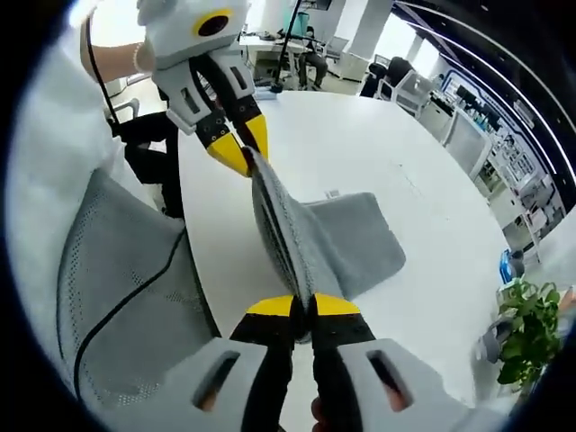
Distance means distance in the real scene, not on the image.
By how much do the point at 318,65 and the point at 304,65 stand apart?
277 mm

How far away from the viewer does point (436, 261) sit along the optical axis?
13.83 inches

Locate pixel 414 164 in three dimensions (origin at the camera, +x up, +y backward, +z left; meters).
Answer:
(0.162, -0.560, -0.407)

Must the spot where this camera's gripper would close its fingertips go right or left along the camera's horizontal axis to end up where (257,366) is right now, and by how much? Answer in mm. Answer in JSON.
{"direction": "left", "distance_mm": 24}

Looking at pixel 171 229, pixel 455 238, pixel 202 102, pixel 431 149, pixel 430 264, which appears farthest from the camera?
pixel 431 149

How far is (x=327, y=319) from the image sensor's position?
0.251 ft

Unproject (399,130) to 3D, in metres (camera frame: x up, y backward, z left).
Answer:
(0.348, -0.694, -0.443)

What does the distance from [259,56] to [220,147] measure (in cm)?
286.2

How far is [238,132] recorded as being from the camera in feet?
0.547

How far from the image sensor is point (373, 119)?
68.9 cm

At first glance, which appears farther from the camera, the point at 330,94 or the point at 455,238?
the point at 330,94

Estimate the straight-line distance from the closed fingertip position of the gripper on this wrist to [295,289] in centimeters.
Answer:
1.4

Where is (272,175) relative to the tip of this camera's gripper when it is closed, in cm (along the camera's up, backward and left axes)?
(8.5, -2.5, 3.2)

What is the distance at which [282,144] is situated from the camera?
1.459 feet

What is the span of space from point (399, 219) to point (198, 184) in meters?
0.435

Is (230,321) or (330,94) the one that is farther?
(330,94)

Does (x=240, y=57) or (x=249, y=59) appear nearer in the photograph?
(x=240, y=57)

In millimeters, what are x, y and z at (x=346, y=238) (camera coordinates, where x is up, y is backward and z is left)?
(-50, -326, -85)

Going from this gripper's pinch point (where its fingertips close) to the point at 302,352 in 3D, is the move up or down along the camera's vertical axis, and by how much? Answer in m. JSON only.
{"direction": "down", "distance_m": 0.144}

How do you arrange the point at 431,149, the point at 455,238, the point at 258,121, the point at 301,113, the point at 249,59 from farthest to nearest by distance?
the point at 249,59 > the point at 431,149 > the point at 301,113 > the point at 455,238 > the point at 258,121

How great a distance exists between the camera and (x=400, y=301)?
0.932ft

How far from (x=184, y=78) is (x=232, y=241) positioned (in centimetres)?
23.9

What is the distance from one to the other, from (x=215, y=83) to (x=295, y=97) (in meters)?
0.587

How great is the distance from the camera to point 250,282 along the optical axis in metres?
0.258

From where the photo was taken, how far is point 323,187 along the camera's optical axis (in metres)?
0.391

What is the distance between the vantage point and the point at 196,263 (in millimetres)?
254

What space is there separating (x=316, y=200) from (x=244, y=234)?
0.153 meters
